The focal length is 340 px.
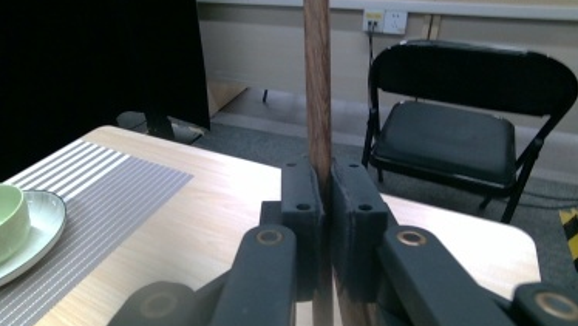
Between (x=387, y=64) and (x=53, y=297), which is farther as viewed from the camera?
(x=387, y=64)

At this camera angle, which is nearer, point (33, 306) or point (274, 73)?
point (33, 306)

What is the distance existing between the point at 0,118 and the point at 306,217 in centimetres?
162.5

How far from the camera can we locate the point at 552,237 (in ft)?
4.041

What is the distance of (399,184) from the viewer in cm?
150.1

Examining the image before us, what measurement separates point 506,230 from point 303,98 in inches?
74.67

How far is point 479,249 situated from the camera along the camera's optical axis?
1.361ft

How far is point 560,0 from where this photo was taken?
1.095 meters

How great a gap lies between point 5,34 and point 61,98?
30.8 centimetres

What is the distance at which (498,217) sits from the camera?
1309 millimetres

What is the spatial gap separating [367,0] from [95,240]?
1.270 metres

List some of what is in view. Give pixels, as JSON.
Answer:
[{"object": "stick", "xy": [317, 71]}]

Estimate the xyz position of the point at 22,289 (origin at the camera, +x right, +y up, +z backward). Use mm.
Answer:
(-320, -152, -401)

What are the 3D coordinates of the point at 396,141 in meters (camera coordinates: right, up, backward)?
(0.324, 0.066, -1.011)

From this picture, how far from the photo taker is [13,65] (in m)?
1.243

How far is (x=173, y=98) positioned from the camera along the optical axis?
165.7cm

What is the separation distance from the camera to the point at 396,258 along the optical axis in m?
0.065

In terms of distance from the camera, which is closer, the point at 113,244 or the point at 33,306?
the point at 33,306
